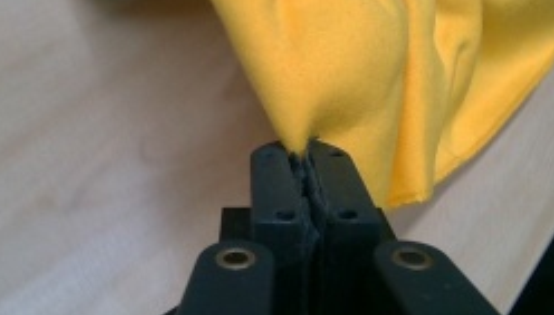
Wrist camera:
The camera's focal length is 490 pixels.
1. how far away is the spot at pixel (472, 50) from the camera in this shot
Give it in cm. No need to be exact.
About 18 cm
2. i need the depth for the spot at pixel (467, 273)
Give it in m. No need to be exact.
About 0.18 m
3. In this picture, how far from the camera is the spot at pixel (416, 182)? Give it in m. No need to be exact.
About 0.15 m
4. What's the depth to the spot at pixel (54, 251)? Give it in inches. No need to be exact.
About 6 in
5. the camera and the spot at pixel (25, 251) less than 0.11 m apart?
No
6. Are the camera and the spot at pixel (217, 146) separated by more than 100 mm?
Yes
